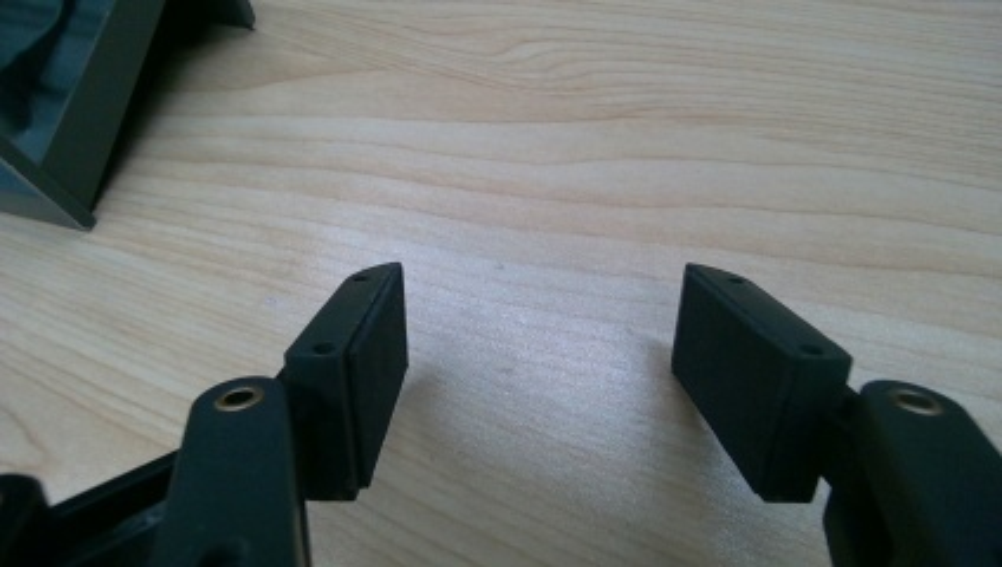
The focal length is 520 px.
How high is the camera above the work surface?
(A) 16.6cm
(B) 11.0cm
B
